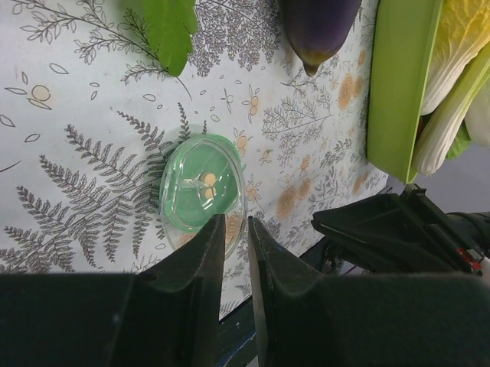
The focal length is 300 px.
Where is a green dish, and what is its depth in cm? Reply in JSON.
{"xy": [407, 23], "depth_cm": 36.2}
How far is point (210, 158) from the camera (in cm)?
22.6
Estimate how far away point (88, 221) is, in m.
0.175
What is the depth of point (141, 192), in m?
0.198
